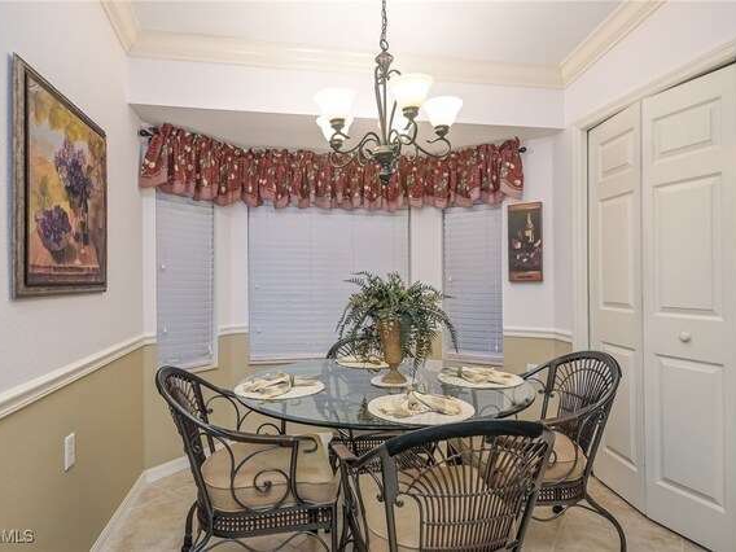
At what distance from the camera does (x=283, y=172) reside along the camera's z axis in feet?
10.1

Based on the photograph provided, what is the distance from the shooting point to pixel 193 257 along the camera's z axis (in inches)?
114

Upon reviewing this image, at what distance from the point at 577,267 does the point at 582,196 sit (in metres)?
0.47

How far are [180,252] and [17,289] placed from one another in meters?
1.58

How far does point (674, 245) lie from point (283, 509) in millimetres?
2163

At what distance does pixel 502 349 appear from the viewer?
324cm

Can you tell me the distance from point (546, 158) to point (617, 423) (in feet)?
6.03

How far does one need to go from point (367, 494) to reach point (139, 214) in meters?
2.11

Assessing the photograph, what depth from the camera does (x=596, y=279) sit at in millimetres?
2568

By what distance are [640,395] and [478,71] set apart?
2207mm

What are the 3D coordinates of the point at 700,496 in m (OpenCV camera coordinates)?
(1.57, 1.04, 1.93)

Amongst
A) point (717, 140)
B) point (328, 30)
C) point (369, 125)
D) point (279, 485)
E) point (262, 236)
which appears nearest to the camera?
point (279, 485)

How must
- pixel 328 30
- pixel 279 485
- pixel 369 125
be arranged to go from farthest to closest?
pixel 369 125
pixel 328 30
pixel 279 485

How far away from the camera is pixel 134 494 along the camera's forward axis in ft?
7.52

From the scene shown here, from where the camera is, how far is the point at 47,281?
55.5 inches

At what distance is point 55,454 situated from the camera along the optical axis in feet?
4.76

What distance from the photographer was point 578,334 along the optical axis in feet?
8.77

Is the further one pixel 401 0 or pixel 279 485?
pixel 401 0

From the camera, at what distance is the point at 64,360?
5.03 ft

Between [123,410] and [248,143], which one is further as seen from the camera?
[248,143]

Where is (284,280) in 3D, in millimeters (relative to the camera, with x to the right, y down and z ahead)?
(-694, 38, 3297)

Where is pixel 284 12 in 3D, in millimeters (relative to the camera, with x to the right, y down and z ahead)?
(-445, -1397, 2115)
